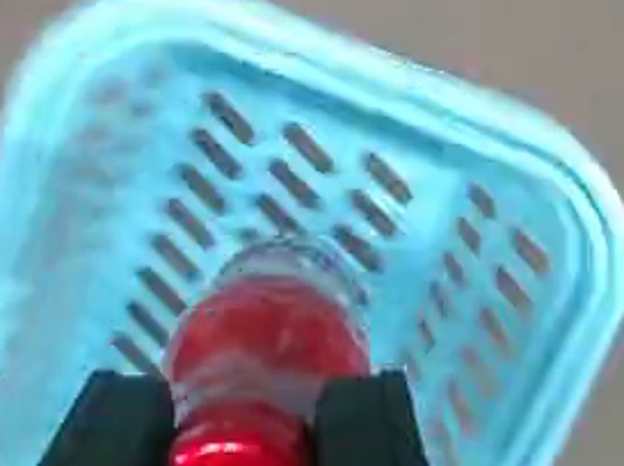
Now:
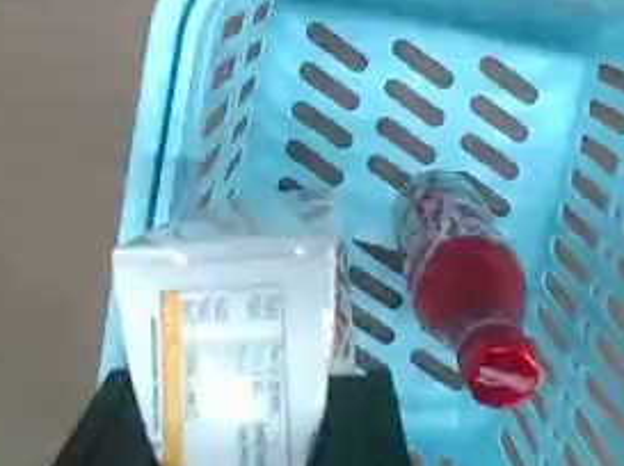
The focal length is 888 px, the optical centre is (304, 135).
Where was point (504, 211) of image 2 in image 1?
[362, 299]
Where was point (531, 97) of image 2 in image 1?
[405, 198]
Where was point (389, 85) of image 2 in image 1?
[275, 164]
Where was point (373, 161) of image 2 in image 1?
[246, 233]
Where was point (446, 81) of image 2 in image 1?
[329, 170]
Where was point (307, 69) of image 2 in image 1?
[197, 134]
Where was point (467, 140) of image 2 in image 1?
[338, 229]
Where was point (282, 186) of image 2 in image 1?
[154, 240]
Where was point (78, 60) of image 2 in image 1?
out of view
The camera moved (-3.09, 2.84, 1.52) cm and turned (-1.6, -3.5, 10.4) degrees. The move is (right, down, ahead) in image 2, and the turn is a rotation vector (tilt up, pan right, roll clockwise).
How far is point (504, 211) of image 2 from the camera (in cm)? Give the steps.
Same point in image 1: (362, 299)
Lens distortion: small
With the camera's turn undone = (362, 299) rotated by (1.6, 3.5, -10.4) degrees = (443, 257)
Disparity in x = 443 - 504 = -61 px
Pixels from centre = 443 - 304 = 139 px
Depth = (focal length × move right - pixels from centre × move ahead) / disparity = (888 × (-3.09) - 139 × 1.52) / (-61) = (-2743.92 - 211.28) / (-61) = -2955.2 / (-61) = 48.4 cm
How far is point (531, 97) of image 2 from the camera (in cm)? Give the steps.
Same point in image 1: (405, 198)
Lens distortion: small
With the camera's turn undone = (405, 198) rotated by (1.6, 3.5, -10.4) degrees = (468, 149)
Disparity in x = 468 - 531 = -63 px
Pixels from centre = 468 - 304 = 164 px
Depth = (focal length × move right - pixels from centre × move ahead) / disparity = (888 × (-3.09) - 164 × 1.52) / (-63) = (-2743.92 - 249.28) / (-63) = -2993.2 / (-63) = 47.5 cm
